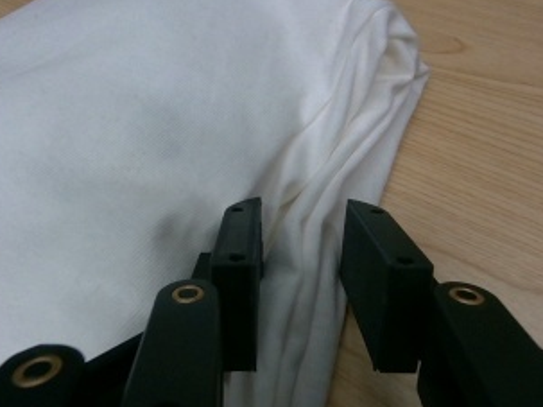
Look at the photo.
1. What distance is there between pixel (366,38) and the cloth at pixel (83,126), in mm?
108 millimeters
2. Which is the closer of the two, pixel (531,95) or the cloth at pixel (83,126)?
the cloth at pixel (83,126)
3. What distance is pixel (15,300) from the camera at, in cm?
8.9 centimeters
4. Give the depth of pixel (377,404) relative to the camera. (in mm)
96 millimeters
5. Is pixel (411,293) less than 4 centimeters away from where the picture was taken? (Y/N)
N
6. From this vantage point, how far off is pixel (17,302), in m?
0.089 meters
